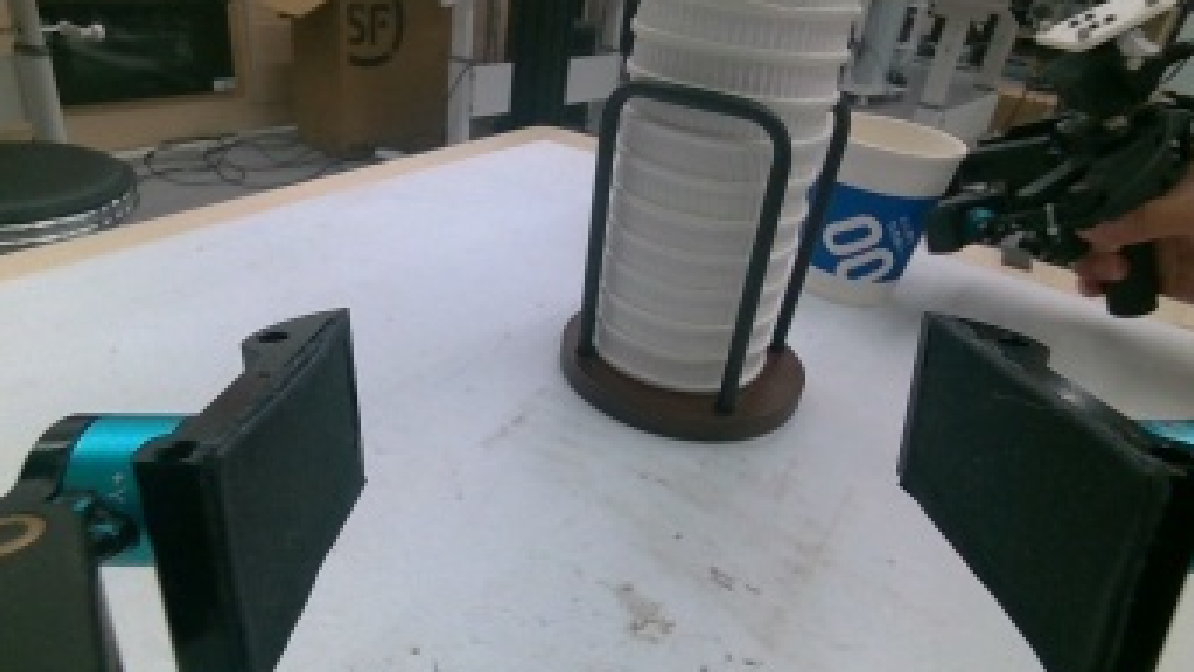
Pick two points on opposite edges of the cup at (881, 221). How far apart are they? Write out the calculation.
Actual size ≈ 10.7 cm
Edge pixels: (857, 303), (912, 122)
Size in the image = √((912 − 857)² + (303 − 122)²) = 189 px
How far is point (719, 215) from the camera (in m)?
0.27
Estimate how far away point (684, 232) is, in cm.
27.7
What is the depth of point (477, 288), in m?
0.40
